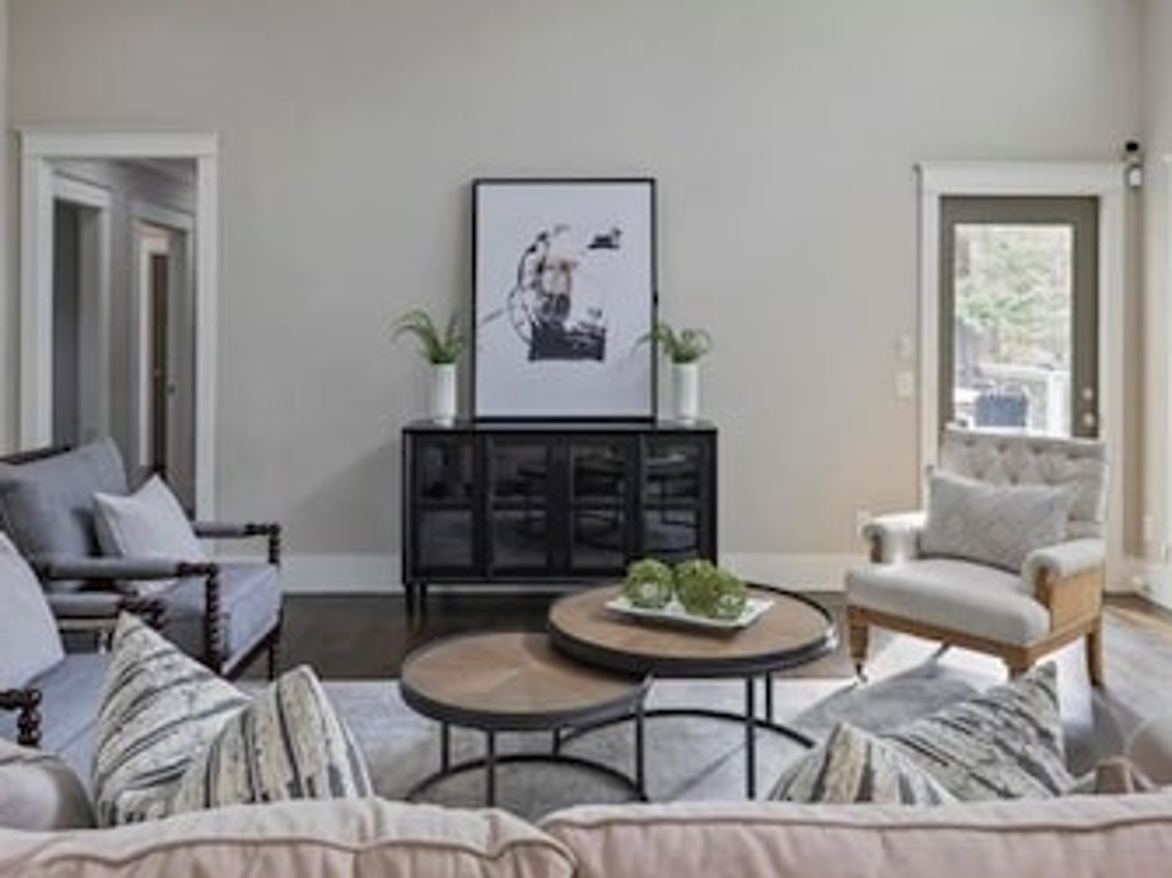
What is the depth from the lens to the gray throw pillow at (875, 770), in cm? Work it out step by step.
Edge pixels: (769, 796), (958, 801)
Actual span across the line of sight: about 20.6 cm
Apparent span = sqrt((958 - 769)^2 + (801 - 796)^2) = 189 px
Focal length: about 1060 px
Distance from the camera = focal length * actual span / apparent span = 1060 * 20.6 / 189 = 115.5 cm
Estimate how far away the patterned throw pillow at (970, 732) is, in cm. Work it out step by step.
Edge pixels: (884, 737), (1055, 668)
Actual span across the line of sight: about 23.4 cm
Apparent span = sqrt((1055 - 884)^2 + (737 - 668)^2) = 184 px
Distance from the camera = focal length * actual span / apparent span = 1060 * 23.4 / 184 = 134.8 cm
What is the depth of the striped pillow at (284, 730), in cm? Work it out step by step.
Edge pixels: (174, 790), (374, 790)
Actual span across the line of sight: about 23.1 cm
Apparent span = 374 - 174 = 200 px
Distance from the camera = focal length * actual span / apparent span = 1060 * 23.1 / 200 = 122.4 cm
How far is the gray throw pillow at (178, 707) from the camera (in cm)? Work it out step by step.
Edge pixels: (205, 666), (99, 823)
Actual span across the line of sight: about 24.8 cm
Apparent span = sqrt((205 - 99)^2 + (823 - 666)^2) = 189 px
Distance from the camera = focal length * actual span / apparent span = 1060 * 24.8 / 189 = 139.1 cm
